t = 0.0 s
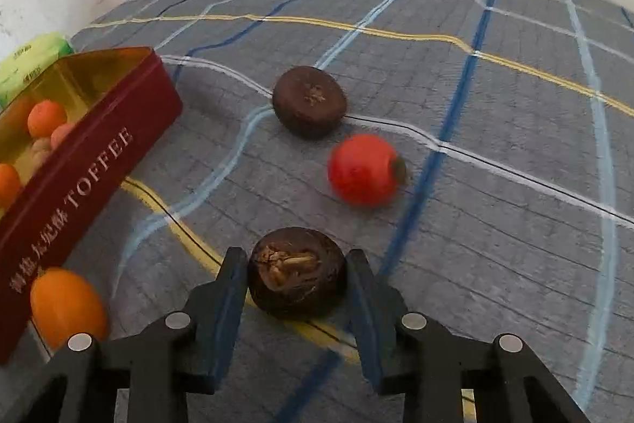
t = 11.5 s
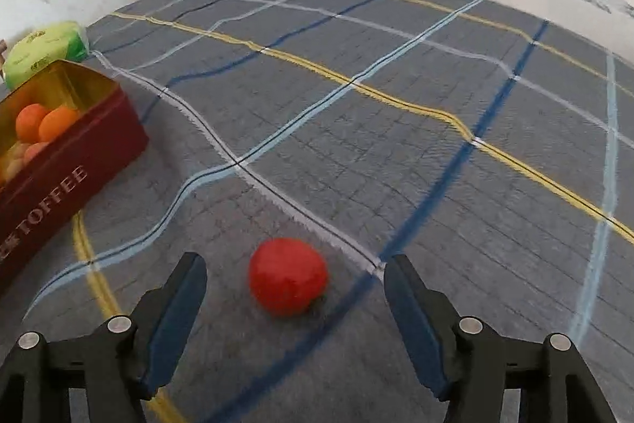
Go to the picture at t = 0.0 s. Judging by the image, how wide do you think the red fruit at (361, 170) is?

roughly 33 millimeters

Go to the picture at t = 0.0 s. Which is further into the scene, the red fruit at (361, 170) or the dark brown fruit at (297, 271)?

the red fruit

